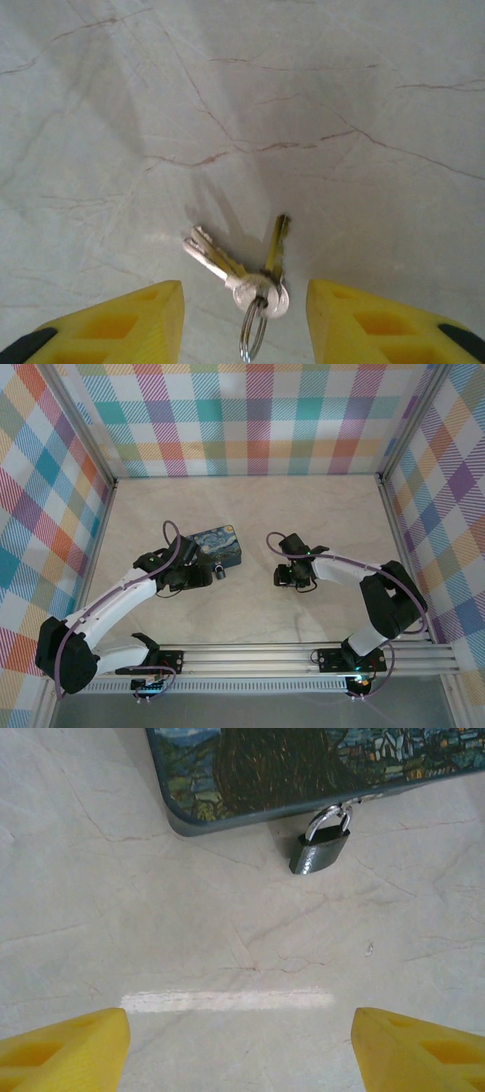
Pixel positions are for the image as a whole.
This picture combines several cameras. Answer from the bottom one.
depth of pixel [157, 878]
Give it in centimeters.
17.9 cm
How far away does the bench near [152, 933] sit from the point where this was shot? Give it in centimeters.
18.3 cm
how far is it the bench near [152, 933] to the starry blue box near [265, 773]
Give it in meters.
0.116 m
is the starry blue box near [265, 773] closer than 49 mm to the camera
no
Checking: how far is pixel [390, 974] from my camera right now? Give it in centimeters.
22.7 cm
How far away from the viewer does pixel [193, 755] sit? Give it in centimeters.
10.5 cm
